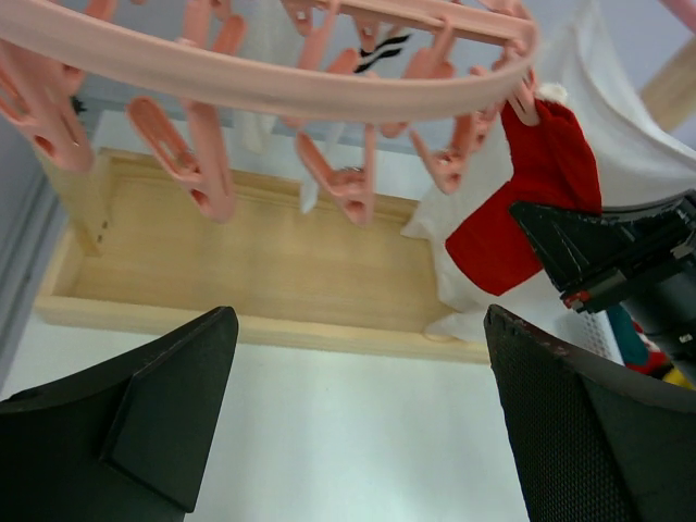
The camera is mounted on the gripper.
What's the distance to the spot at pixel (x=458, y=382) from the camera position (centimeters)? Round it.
58 cm

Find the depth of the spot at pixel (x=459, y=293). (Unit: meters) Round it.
0.60 m

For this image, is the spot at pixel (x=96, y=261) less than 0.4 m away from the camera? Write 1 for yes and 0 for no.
0

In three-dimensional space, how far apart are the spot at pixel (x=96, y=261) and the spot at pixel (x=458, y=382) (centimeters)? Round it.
50 cm

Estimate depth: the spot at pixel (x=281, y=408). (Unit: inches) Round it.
20 in

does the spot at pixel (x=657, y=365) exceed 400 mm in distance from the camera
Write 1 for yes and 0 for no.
1

